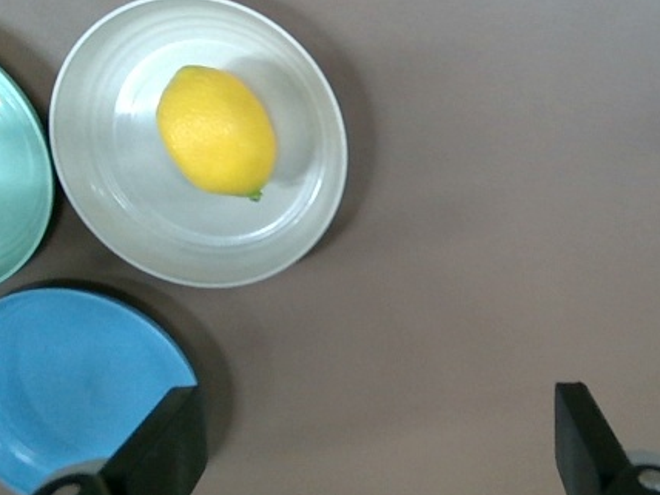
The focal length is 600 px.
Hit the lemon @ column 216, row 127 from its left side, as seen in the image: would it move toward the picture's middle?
yes
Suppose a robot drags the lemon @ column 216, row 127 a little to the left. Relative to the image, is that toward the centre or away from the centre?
away from the centre
